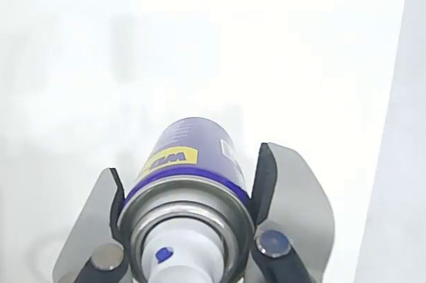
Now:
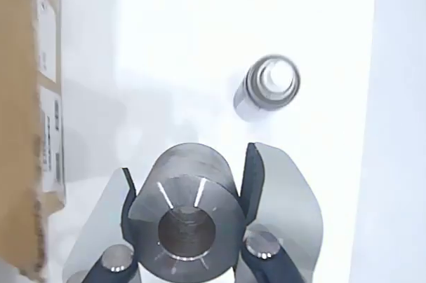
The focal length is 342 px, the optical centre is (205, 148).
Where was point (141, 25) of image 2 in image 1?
[16, 66]
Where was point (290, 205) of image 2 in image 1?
moved
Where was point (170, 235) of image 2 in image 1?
moved
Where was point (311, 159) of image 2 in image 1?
hidden
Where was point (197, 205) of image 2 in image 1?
moved
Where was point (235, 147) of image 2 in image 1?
hidden
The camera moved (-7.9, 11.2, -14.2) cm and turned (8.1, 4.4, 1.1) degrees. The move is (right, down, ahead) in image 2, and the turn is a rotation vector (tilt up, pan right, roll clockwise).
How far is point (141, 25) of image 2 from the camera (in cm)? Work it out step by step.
Match in image 1: (16, 66)
Lens distortion: small
Corrected for the turn = (16, 66) rotated by (-8.1, -4.4, -1.1) degrees = (-16, 117)
Disparity in x = -16 - 141 = -157 px
Pixels from centre = -16 - 205 = -221 px
Depth = (focal length × move right - pixels from centre × move ahead) / disparity = (342 × (-7.9) - (-221) × (-14.2)) / (-157) = (-2701.8 - 3138.2) / (-157) = -5840 / (-157) = 37.2 cm
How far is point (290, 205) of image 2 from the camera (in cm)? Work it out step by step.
Match in image 1: it moved, so can't triangulate
Estimated depth ≈ 9.7 cm
